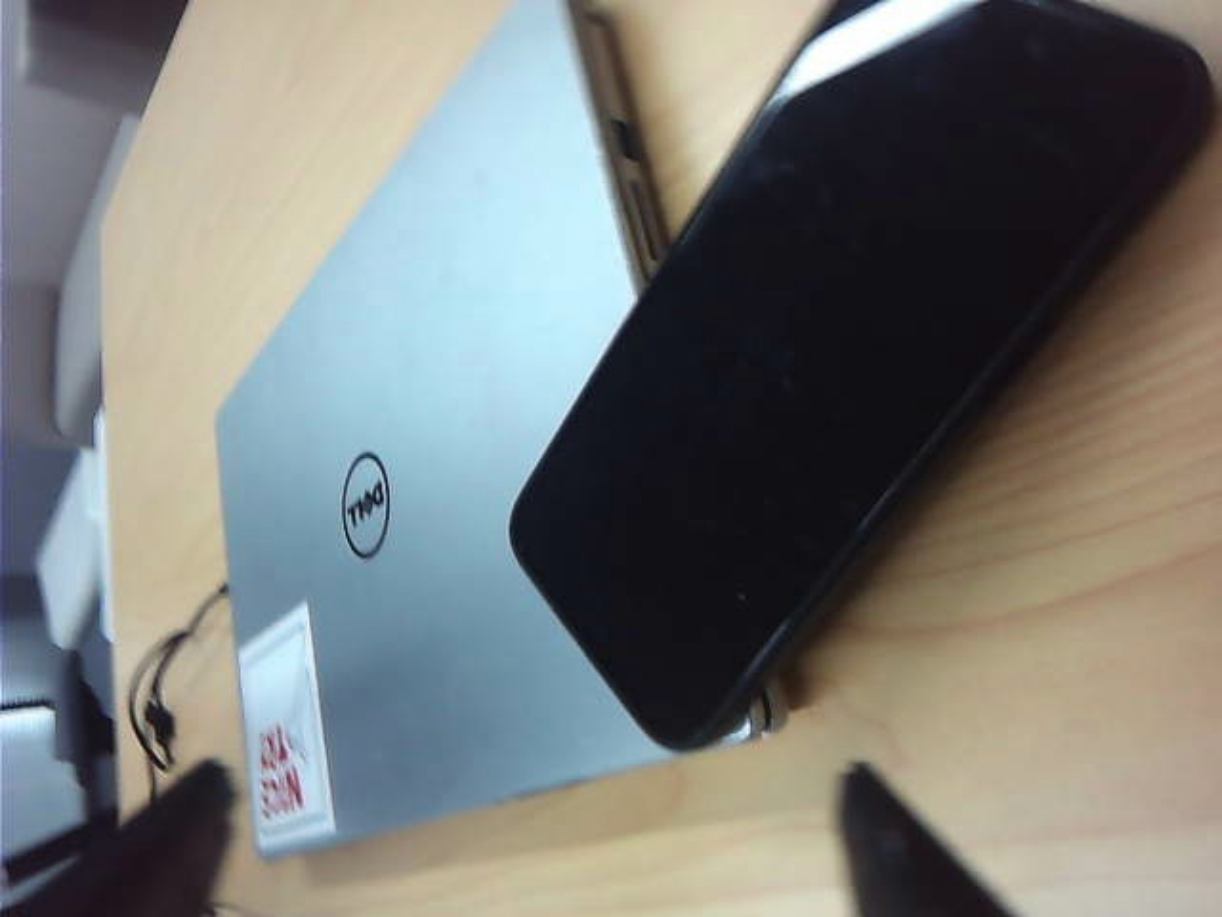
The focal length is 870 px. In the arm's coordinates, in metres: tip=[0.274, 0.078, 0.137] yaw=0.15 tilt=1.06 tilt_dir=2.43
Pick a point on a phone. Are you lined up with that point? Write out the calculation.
Phone: at (940, 170)
Going straight down, the gripper lands at: (1006, 727)
Gap right in the picture ≈ 0.003 m
Gap up in the picture ≈ 0.103 m
Picture right, in the arm's axes = (cos(yaw), sin(yaw)) = (cos(0.15), sin(0.15)) = (0.989, 0.149)
Picture up, in the arm's axes = (-sin(yaw), cos(yaw)) = (-0.149, 0.989)
Move = gap right · picture right + gap up · picture up = 0.003 · (0.989, 0.149) + 0.103 · (-0.149, 0.989) = (-0.012, 0.102) m
Target = tip + move = (0.274, 0.078) + (-0.012, 0.102) = (0.262, 0.180) m
Length of the move = √((-0.012)² + 0.102²) = 0.103 m
Lined up (within 0.02 m)? 0.103 ≥ 0.02, so no
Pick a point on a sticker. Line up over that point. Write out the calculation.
Sticker: at (287, 744)
Going straight down, the gripper lands at: (1006, 727)
Gap right in the picture ≈ -0.307 m
Gap up in the picture ≈ -0.041 m
Picture right, in the arm's axes = (cos(yaw), sin(yaw)) = (cos(0.15), sin(0.15)) = (0.989, 0.149)
Picture up, in the arm's axes = (-sin(yaw), cos(yaw)) = (-0.149, 0.989)
Move = gap right · picture right + gap up · picture up = -0.307 · (0.989, 0.149) + (-0.041) · (-0.149, 0.989) = (-0.298, -0.086) m
Target = tip + move = (0.274, 0.078) + (-0.298, -0.086) = (-0.024, -0.008) m
Length of the move = √((-0.298)² + (-0.086)²) = 0.310 m
Already lined up (within 0.02 m)? 0.310 ≥ 0.02, so no
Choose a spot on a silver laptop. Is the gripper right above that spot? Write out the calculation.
Silver laptop: at (417, 688)
Going straight down, the gripper lands at: (1006, 727)
Gap right in the picture ≈ -0.192 m
Gap up in the picture ≈ -0.008 m, ignoring height (the point only appears above the landing spot because of the viewpoint)
Picture right, in the arm's axes = (cos(yaw), sin(yaw)) = (cos(0.15), sin(0.15)) = (0.989, 0.149)
Picture up, in the arm's axes = (-sin(yaw), cos(yaw)) = (-0.149, 0.989)
Move = gap right · picture right + gap up · picture up = -0.192 · (0.989, 0.149) + (-0.008) · (-0.149, 0.989) = (-0.189, -0.037) m
Target = tip + move = (0.274, 0.078) + (-0.189, -0.037) = (0.085, 0.041) m
Length of the move = √((-0.189)² + (-0.037)²) = 0.193 m
Lined up (within 0.02 m)? 0.193 ≥ 0.02, so no
